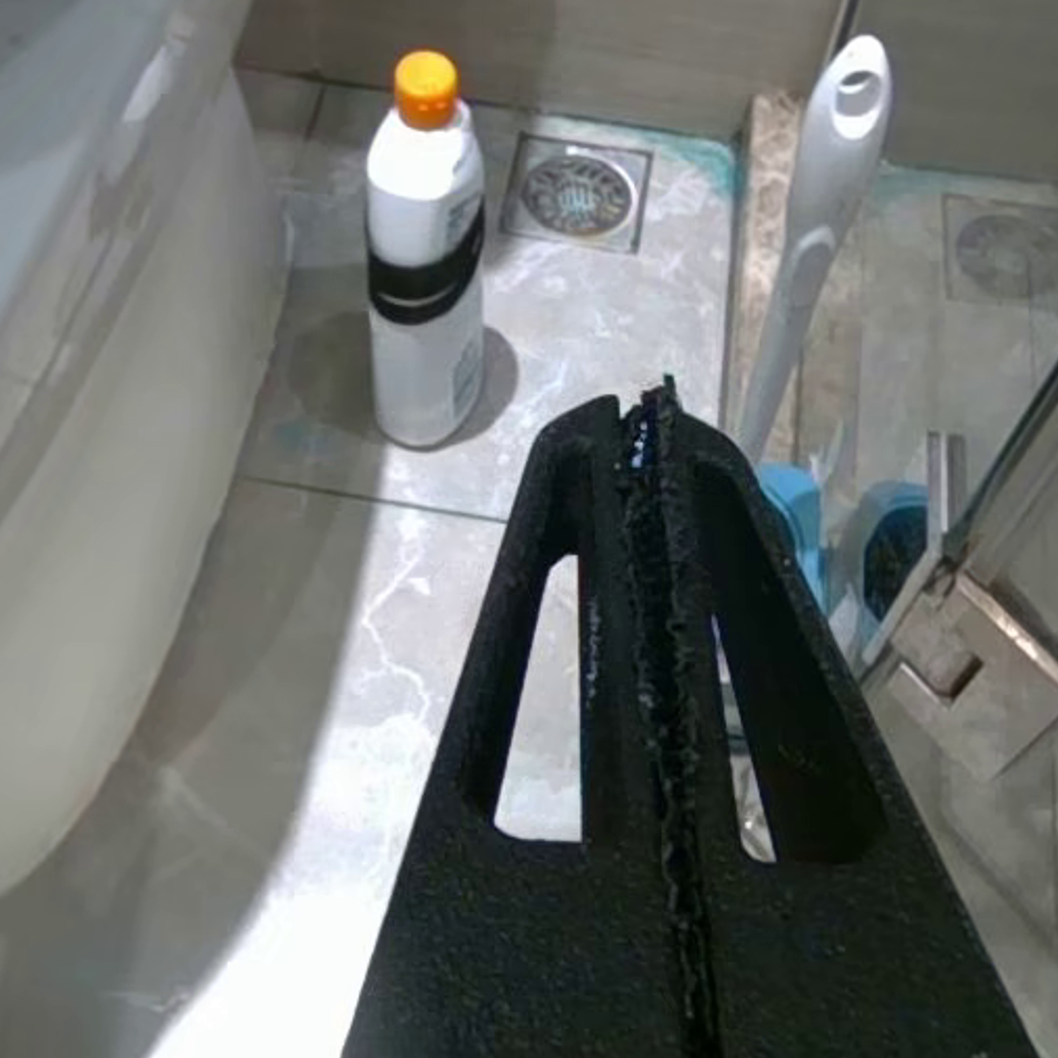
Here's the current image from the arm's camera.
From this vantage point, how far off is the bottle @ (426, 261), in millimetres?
682 mm
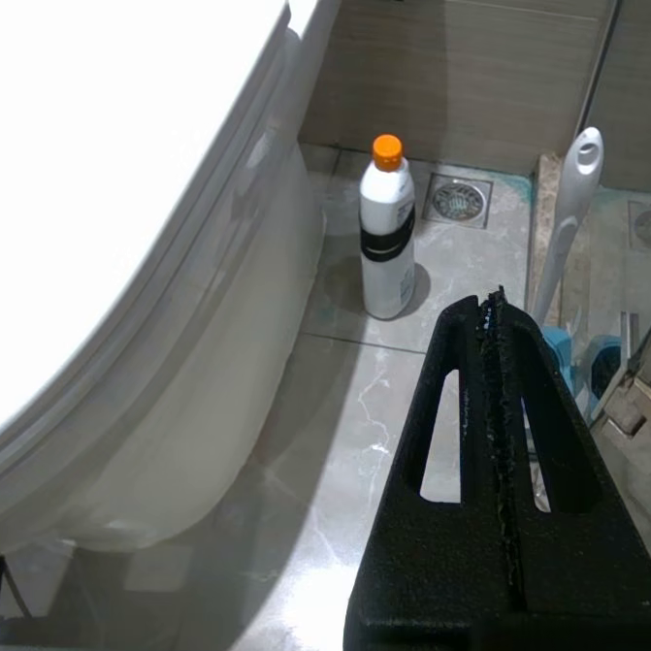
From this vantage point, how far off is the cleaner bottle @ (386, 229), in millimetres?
680 mm
